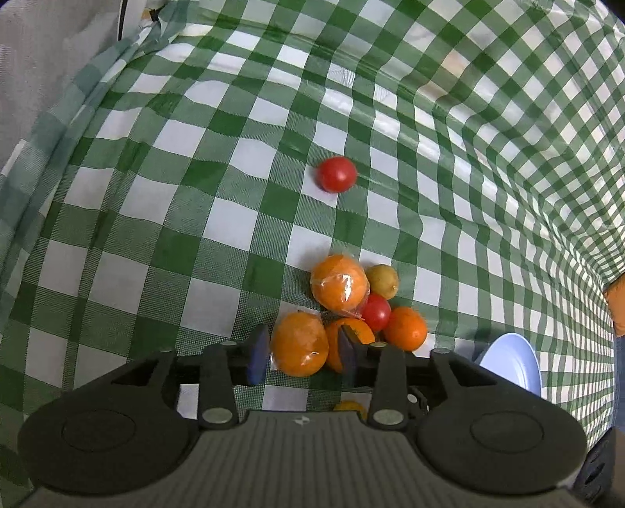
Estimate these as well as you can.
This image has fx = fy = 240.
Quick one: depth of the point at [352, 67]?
248 millimetres

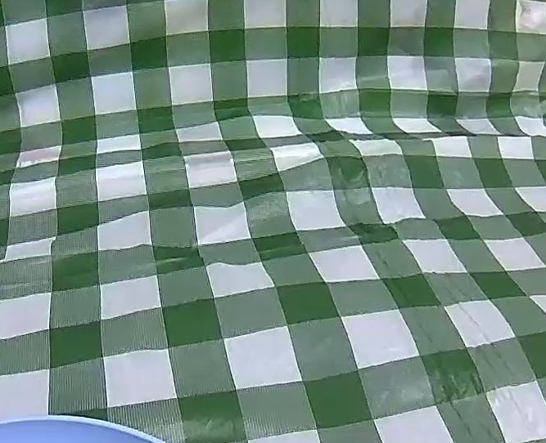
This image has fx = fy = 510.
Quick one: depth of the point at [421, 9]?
437 millimetres

